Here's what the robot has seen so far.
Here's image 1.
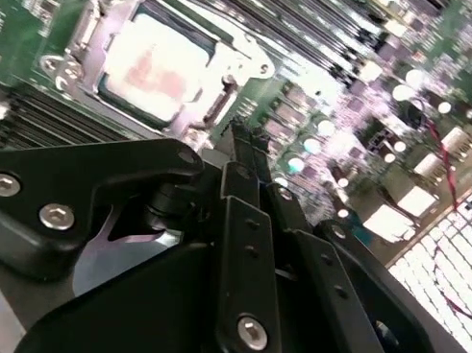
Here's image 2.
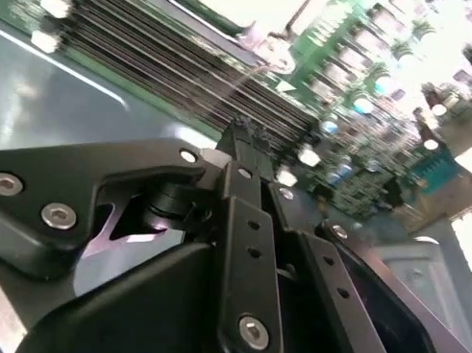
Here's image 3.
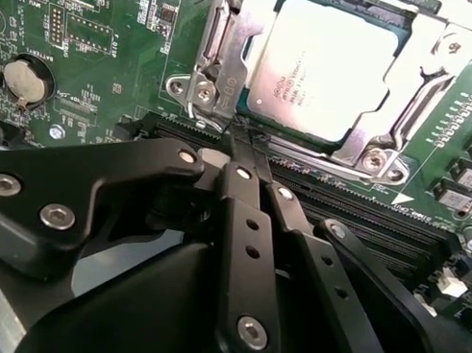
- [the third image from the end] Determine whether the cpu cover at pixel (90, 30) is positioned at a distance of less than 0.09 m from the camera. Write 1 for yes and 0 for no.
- 0
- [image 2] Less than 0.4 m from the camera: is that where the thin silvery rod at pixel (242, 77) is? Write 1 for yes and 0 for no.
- 1
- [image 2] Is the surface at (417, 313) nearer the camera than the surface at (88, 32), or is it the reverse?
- the surface at (417, 313)
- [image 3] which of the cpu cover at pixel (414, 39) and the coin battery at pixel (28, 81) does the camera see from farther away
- the coin battery
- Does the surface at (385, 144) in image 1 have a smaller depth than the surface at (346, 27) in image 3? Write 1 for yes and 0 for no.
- 0
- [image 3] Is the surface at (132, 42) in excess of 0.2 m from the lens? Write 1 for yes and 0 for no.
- 0
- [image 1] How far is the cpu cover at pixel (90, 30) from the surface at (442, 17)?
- 0.170 m
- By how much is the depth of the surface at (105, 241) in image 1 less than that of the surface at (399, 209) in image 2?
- 0.128 m
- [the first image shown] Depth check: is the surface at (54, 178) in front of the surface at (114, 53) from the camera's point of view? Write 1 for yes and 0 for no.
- 1
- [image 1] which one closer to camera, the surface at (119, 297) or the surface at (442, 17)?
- the surface at (119, 297)
